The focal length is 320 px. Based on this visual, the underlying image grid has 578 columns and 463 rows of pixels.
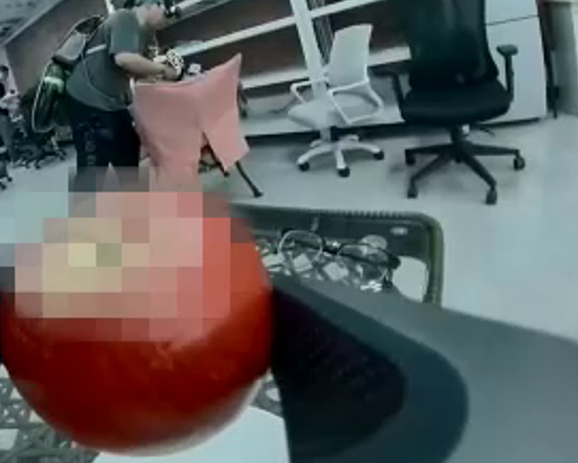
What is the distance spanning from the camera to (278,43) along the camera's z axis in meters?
2.470

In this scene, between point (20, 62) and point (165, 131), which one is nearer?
point (165, 131)

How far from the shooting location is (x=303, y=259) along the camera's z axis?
1.227ft

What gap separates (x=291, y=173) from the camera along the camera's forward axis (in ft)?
6.780

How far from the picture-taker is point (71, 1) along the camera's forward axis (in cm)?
273.3

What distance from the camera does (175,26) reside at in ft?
8.566

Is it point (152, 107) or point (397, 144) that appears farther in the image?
point (397, 144)

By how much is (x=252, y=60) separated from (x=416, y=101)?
1691 mm

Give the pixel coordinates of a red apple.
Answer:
[135,340]

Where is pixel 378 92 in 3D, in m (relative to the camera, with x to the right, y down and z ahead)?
(0.728, -0.971, 2.416)

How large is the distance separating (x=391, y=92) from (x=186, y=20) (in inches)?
78.01

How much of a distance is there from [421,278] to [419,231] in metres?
0.049

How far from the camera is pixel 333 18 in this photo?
2.239 metres

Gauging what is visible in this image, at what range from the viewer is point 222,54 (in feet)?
8.636

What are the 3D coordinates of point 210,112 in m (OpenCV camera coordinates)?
(-0.345, -0.548, 1.424)

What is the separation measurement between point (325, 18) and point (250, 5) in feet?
2.241

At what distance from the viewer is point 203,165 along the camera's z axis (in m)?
1.604

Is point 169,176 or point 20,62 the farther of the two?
point 20,62
